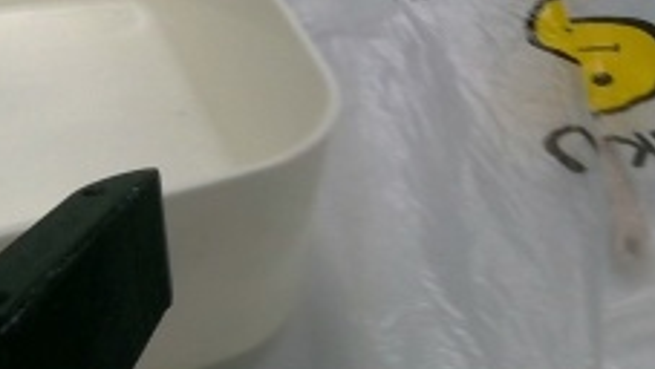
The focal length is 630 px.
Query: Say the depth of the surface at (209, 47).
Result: 0.295 meters
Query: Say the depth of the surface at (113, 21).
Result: 0.367 meters
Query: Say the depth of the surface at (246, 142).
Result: 0.271 meters
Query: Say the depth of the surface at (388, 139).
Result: 0.320 meters
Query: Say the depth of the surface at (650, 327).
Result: 0.248 meters
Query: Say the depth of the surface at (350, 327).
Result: 0.238 meters
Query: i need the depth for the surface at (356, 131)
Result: 0.323 meters
